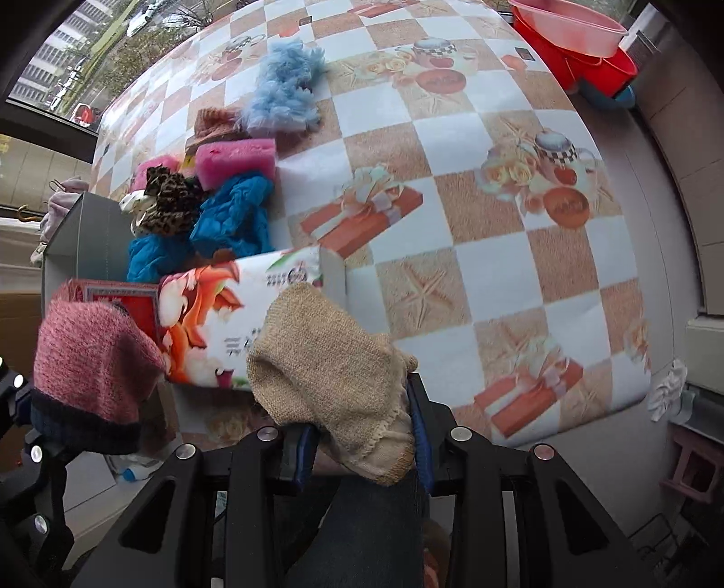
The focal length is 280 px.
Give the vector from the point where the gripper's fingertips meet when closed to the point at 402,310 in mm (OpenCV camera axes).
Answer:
(28, -36, 90)

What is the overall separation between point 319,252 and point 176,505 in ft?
0.499

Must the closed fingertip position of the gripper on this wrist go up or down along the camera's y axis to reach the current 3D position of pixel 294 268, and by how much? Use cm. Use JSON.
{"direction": "up", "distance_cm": 6.2}

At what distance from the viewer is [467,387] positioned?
207mm

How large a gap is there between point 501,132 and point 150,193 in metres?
0.345

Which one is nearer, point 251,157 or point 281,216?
point 251,157

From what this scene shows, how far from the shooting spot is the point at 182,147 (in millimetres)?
259

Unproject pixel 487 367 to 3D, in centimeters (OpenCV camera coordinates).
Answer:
(9.8, 4.7, 20.6)

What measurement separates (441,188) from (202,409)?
1.048 feet

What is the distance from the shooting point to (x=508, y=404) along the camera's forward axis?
0.200m

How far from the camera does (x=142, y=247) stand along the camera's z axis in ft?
0.699

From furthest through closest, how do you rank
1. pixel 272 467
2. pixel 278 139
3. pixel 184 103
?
pixel 184 103 > pixel 278 139 > pixel 272 467

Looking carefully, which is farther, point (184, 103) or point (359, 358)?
point (184, 103)

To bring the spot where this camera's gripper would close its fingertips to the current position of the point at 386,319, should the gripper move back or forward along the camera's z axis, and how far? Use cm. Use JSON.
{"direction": "forward", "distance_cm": 9.3}

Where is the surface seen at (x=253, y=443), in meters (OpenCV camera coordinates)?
(-0.034, 0.041, 0.073)

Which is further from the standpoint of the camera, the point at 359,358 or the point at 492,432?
the point at 492,432

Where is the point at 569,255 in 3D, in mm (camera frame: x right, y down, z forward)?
(178, -47, 193)

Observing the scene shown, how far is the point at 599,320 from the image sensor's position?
0.186 m

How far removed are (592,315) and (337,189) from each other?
25.5cm

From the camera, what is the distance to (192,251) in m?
0.246

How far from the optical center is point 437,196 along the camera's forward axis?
0.698 ft

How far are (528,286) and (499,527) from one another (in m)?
0.201

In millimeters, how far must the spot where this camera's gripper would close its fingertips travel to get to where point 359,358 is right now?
51

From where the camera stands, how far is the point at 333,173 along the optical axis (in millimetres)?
226

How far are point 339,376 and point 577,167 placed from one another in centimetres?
28.6

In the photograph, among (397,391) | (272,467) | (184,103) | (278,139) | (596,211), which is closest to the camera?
(272,467)

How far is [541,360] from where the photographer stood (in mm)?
197
